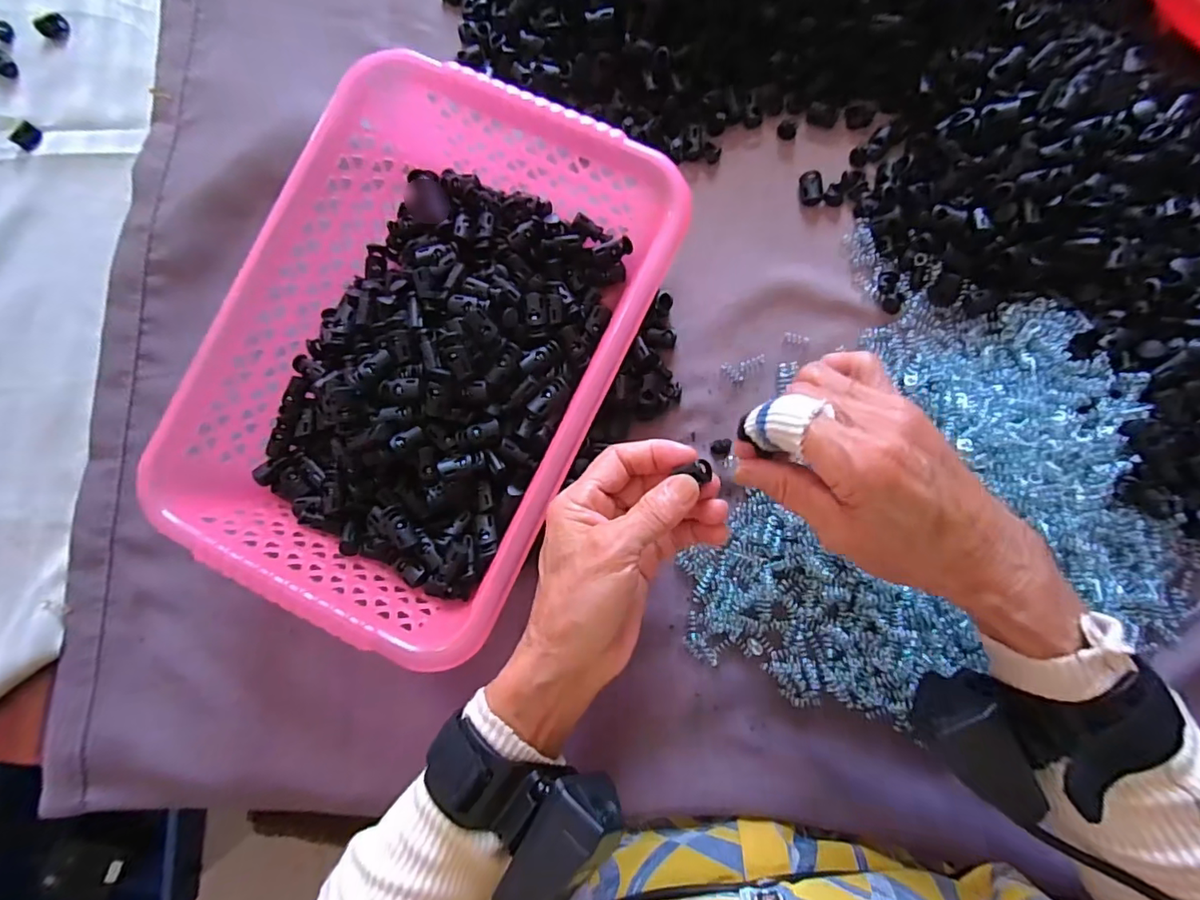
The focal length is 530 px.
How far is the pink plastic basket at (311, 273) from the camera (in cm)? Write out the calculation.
Opposite edges: (540, 97), (283, 607)
Physical span: about 35.1 cm
Apparent span = sqrt((540 - 283)^2 + (607 - 97)^2) = 571 px
Distance from the camera = focal length * physical span / apparent span = 530 * 35.1 / 571 = 32.6 cm
